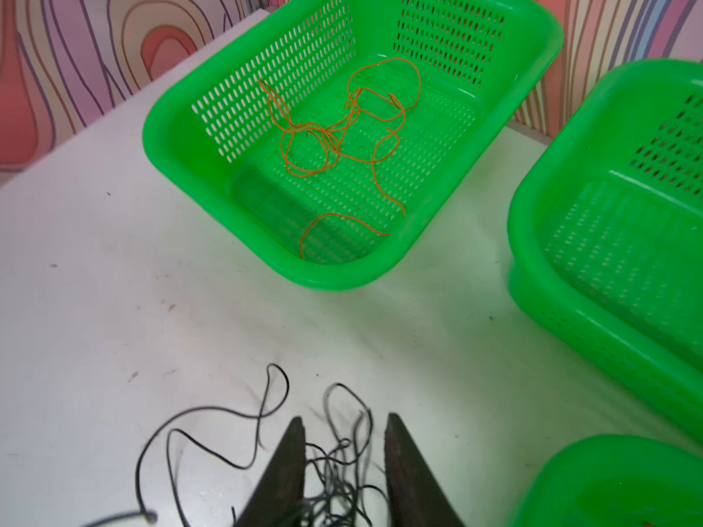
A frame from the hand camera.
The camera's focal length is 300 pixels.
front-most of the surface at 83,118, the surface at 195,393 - the surface at 195,393
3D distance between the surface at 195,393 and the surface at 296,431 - 0.220m
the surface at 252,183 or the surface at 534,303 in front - the surface at 534,303
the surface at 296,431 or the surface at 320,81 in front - the surface at 296,431
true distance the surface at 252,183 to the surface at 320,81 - 0.165m
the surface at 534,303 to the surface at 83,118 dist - 0.646m
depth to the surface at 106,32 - 0.413m
